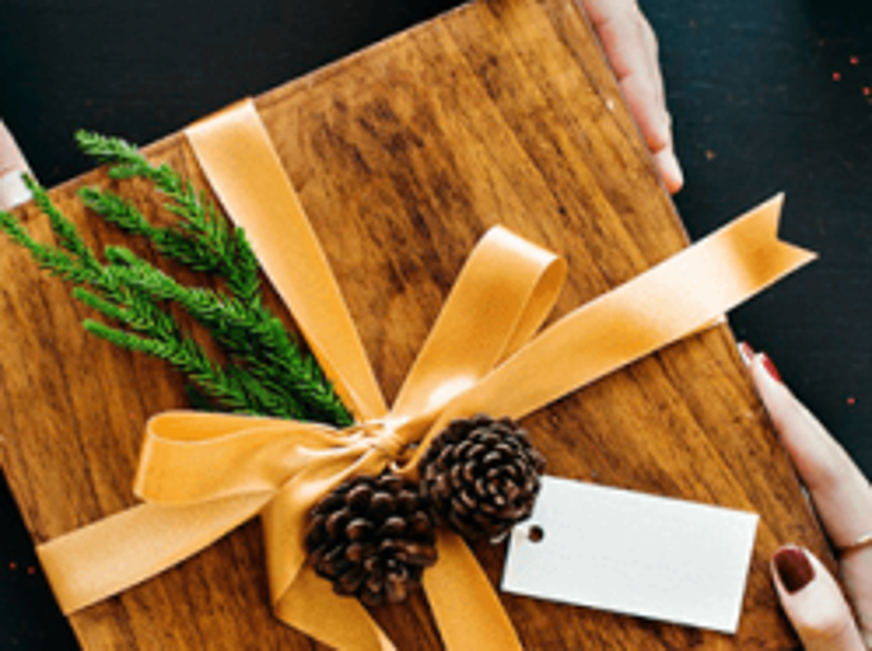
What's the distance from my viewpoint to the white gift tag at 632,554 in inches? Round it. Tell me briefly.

23in or so.

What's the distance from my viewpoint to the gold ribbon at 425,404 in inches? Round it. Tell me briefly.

23in or so.

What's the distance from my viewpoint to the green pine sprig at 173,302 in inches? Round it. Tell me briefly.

23in or so.

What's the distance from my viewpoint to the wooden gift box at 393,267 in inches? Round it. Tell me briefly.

23in or so.

